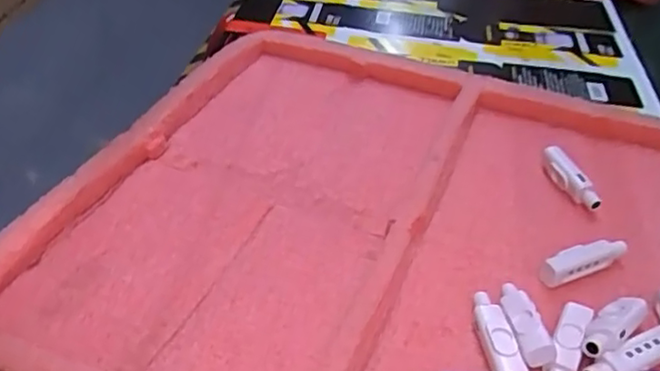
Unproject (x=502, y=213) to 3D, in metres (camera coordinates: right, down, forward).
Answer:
(0.113, 0.018, 0.432)

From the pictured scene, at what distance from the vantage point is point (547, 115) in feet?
1.704

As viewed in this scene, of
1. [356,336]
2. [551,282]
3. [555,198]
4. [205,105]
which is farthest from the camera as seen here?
[205,105]

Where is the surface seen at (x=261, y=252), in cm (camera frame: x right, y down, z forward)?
(-4.1, 4.0, 38.5)

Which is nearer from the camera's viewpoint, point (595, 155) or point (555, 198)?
point (555, 198)

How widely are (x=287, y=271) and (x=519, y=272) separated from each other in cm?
13.6

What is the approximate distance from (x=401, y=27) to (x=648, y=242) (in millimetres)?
376

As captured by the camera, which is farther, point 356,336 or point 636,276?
point 636,276

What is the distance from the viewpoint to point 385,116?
19.93 inches

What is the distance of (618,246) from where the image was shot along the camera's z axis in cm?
39.5

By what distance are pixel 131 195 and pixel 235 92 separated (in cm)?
14.9

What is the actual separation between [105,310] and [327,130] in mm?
218

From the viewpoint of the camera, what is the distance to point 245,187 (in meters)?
0.430

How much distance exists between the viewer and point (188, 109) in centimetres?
47.7

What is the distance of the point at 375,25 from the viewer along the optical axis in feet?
2.269

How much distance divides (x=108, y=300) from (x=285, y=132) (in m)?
0.189

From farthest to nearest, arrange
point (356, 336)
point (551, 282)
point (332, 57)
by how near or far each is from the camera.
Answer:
point (332, 57) > point (551, 282) > point (356, 336)

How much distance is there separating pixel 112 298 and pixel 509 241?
24.2 cm

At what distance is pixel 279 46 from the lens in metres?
0.575

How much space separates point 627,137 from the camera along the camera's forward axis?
0.512 meters

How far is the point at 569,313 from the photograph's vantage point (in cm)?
34.8

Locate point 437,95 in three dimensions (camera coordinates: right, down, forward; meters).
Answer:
(0.088, -0.073, 0.535)

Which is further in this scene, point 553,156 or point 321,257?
point 553,156
